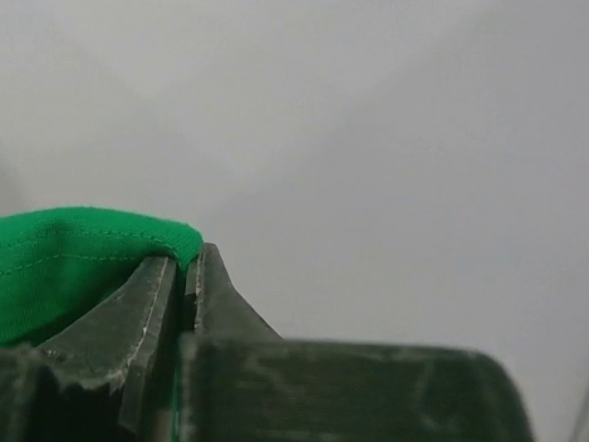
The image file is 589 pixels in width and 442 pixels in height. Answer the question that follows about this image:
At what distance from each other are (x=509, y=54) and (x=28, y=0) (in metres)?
0.632

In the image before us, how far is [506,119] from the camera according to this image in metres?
0.676

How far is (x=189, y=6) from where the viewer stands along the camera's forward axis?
2.224 feet

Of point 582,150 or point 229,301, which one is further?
point 582,150

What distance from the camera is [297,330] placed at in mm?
819

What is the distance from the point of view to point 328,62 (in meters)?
0.682

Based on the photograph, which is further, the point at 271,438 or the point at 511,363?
the point at 511,363

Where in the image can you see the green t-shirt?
[11,283]

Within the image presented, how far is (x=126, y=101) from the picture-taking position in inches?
28.97

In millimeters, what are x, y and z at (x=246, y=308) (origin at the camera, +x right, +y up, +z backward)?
(-9, -16, -97)

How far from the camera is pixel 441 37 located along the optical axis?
2.144 feet

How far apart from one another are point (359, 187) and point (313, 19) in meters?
0.223

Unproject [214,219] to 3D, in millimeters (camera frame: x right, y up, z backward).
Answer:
(-119, 3, -780)

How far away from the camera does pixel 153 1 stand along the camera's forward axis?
0.680 meters

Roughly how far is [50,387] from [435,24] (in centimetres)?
68.0

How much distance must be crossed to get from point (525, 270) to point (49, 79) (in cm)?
69.9

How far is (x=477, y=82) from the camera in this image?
666 millimetres
